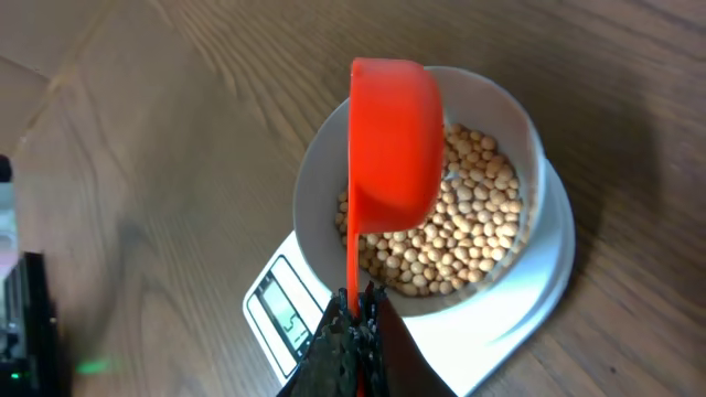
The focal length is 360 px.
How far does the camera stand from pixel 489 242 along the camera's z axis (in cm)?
17.2

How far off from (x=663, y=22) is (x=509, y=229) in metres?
0.157

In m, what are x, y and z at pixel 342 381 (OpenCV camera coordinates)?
(-0.001, 0.031, 0.060)

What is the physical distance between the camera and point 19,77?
2.244 feet

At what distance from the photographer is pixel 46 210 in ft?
1.859

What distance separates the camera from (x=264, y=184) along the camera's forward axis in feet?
1.077

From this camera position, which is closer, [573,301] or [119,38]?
[573,301]

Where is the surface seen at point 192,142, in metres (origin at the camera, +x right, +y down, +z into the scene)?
(-0.180, -0.062, 0.409)

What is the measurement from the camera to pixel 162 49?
1.700 feet

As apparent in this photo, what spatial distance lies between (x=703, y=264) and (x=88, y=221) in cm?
61.1

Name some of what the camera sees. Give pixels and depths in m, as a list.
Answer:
- red scoop (393,140): 0.110 m
- beans (469,225): 0.177 m
- bowl (531,149): 0.141 m

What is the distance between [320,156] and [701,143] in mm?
194

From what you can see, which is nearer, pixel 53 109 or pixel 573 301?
pixel 573 301

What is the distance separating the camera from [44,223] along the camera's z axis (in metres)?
0.557

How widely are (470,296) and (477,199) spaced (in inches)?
2.13

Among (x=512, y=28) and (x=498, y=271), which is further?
(x=512, y=28)

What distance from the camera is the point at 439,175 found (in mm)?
118

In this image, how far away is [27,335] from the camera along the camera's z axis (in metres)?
0.425
